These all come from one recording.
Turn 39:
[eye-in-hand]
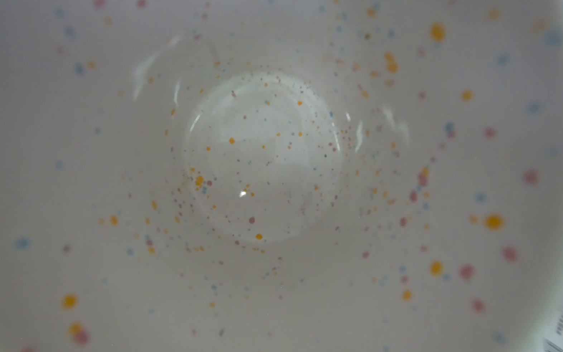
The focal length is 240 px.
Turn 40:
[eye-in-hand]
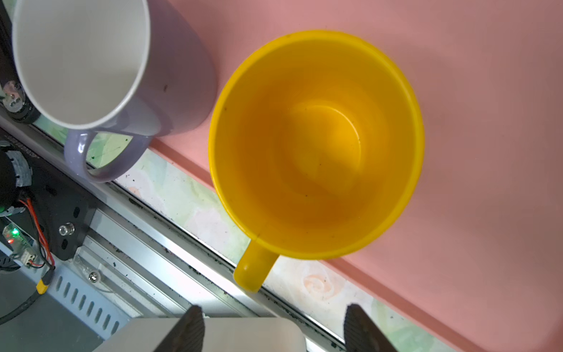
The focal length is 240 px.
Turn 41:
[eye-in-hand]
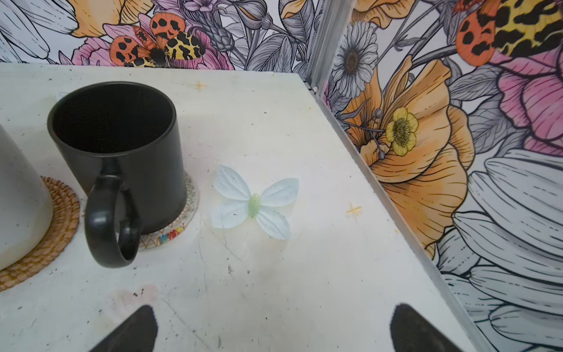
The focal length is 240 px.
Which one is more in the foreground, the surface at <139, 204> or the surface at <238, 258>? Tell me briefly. Closer: the surface at <139, 204>
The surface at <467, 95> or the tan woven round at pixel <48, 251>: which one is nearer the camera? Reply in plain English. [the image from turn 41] The tan woven round at pixel <48, 251>, by the look of it.
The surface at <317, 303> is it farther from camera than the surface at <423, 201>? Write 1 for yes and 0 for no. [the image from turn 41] 0
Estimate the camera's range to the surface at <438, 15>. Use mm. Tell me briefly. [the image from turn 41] 300 mm.
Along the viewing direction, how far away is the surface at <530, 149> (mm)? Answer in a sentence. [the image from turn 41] The camera is 234 mm from the surface at <530, 149>.
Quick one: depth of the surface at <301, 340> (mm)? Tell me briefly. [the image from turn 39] About 73 mm from the camera.
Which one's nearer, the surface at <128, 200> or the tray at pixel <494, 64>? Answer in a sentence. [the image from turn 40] The nearer one is the tray at pixel <494, 64>.
